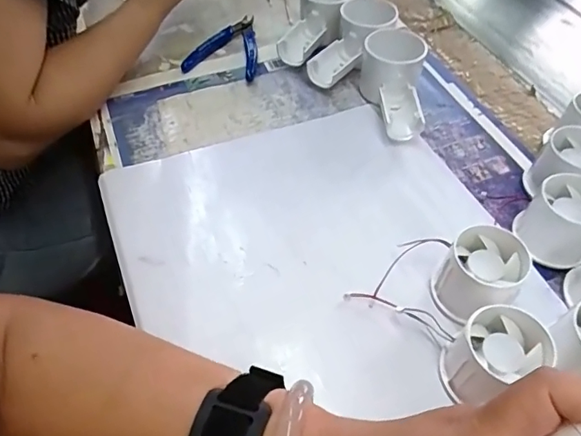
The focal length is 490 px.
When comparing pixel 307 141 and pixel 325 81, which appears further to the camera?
pixel 325 81

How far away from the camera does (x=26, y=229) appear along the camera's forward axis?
22.80 inches

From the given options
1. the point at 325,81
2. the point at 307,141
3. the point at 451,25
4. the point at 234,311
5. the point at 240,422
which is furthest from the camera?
the point at 451,25

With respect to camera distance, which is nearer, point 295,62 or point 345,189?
point 345,189

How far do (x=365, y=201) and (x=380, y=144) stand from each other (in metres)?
0.079

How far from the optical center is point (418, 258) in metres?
0.361

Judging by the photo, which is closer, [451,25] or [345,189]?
[345,189]

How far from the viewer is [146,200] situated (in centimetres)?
41.2

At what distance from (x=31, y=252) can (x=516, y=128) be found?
0.555 m

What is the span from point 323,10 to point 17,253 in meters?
0.446

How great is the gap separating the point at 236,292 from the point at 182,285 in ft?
0.136

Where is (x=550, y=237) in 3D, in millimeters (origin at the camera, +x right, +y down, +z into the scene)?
(194, 15, 364)

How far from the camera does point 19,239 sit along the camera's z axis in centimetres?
57.2

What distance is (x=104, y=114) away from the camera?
1.565ft

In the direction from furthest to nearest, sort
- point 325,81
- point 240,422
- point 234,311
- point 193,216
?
point 325,81 → point 193,216 → point 234,311 → point 240,422

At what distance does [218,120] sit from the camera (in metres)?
0.477

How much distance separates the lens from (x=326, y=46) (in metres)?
0.524

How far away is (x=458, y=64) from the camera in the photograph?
1.776ft

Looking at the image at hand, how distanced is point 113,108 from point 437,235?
33.2 cm

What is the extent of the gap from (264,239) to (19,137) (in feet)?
0.758

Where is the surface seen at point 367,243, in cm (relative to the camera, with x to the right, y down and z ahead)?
(5.9, 2.0, 37.6)

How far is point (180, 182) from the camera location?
16.64 inches

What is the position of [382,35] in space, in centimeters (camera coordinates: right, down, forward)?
(9.0, -17.9, 48.0)
